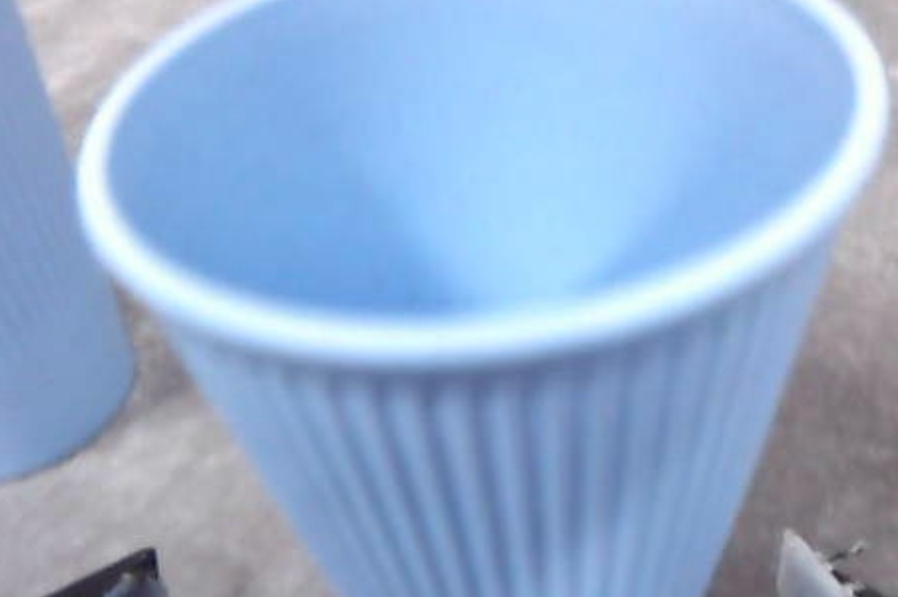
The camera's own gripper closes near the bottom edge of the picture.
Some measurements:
In my own camera frame, to point at the cup at (518, 377) I have to go up.
In this image, the depth of the cup at (518, 377) is roughly 73 millimetres.
The TCP must translate sideways to align with the cup at (518, 377), by 3 millimetres right.
